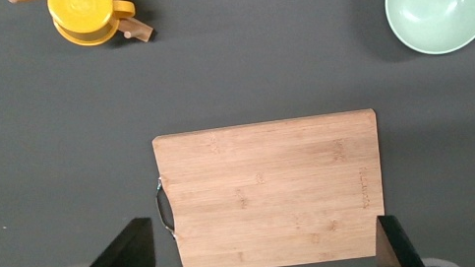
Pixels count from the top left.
the depth at the wooden cutting board at column 279, row 193? Round it. -> Estimated at 0.58 metres.
Could you tell me the width of the wooden cutting board at column 279, row 193? Round it. -> I'd say 0.33 metres.
Report the depth value at the yellow cup at column 85, row 11. Round it. -> Approximately 0.43 metres.
